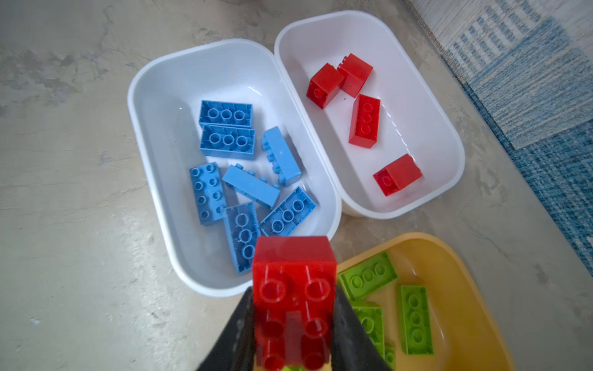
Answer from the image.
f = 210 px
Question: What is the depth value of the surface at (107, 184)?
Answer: The camera is 25.0 cm from the surface at (107, 184).

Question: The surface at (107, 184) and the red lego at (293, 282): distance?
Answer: 28.4 cm or so.

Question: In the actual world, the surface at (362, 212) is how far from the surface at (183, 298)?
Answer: The distance is about 20.8 cm.

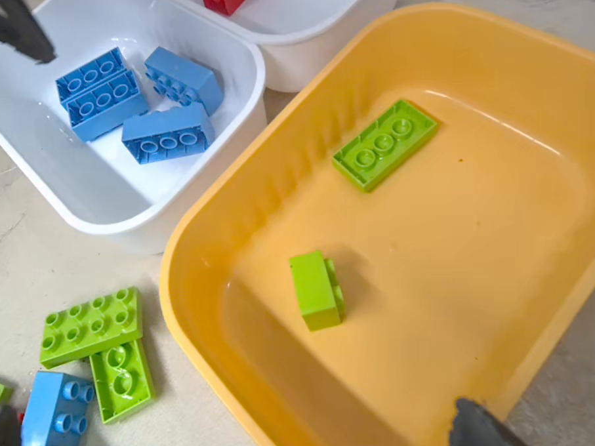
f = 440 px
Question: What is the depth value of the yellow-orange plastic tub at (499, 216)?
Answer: The camera is 28.3 cm from the yellow-orange plastic tub at (499, 216).

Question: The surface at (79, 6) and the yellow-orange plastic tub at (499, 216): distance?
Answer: 37.5 cm or so.

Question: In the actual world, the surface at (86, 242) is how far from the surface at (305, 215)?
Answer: The distance is about 16.7 cm.

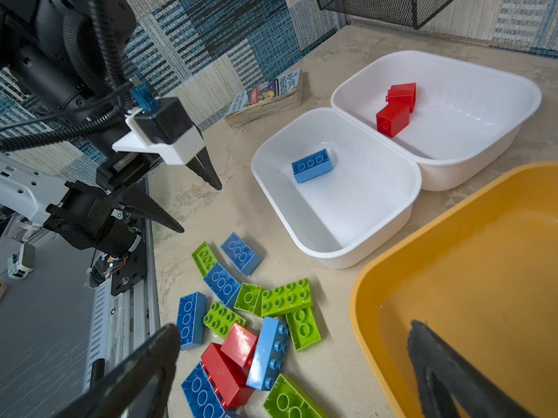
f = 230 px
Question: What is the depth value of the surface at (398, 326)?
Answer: The camera is 23.6 cm from the surface at (398, 326).

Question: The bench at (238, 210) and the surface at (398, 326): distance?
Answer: 30.4 cm or so.

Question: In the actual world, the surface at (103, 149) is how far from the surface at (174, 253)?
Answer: The distance is about 23.8 cm.

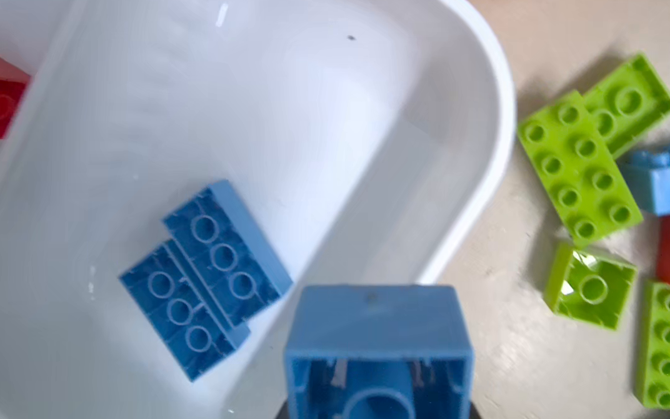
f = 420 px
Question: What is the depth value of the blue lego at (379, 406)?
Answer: The camera is 7.9 cm from the blue lego at (379, 406).

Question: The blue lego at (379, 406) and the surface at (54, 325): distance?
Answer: 21.9 cm or so.

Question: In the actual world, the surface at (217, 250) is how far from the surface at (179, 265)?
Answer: The distance is about 2.0 cm.

